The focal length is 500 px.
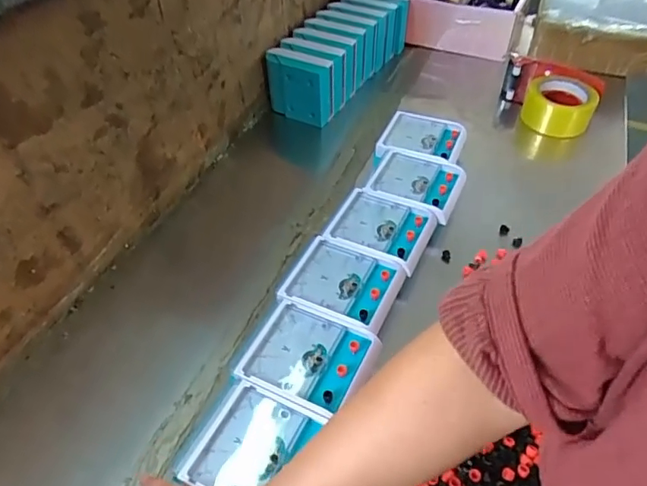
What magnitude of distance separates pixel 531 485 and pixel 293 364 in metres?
0.239

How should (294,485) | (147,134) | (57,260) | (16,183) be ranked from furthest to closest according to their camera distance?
(147,134) > (57,260) > (16,183) > (294,485)

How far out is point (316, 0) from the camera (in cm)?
100.4

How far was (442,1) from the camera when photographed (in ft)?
3.085

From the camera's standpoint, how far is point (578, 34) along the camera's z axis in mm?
879

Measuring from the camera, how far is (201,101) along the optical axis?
70.4 centimetres

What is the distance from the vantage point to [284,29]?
851 mm

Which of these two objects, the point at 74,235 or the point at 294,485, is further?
the point at 74,235

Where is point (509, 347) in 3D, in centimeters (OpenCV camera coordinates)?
(10.1, 5.7, 27.0)

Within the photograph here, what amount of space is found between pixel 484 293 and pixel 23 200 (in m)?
0.442

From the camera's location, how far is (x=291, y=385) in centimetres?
47.7

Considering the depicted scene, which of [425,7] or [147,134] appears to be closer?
[147,134]

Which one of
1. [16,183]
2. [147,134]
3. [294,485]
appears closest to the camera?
[294,485]

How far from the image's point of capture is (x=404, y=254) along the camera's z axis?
0.595 metres

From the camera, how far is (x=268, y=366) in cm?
49.5

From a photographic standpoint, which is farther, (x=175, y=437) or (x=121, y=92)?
(x=121, y=92)

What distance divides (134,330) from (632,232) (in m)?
0.605

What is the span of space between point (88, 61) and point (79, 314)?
305 mm

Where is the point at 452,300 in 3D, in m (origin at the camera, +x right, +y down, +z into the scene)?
(0.078, 0.035, 0.300)

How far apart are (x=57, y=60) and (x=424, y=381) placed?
1.471ft

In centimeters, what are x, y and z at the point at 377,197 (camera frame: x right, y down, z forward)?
(7.2, -6.1, 65.9)

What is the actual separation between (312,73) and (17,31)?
1.424 feet

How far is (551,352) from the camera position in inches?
10.38
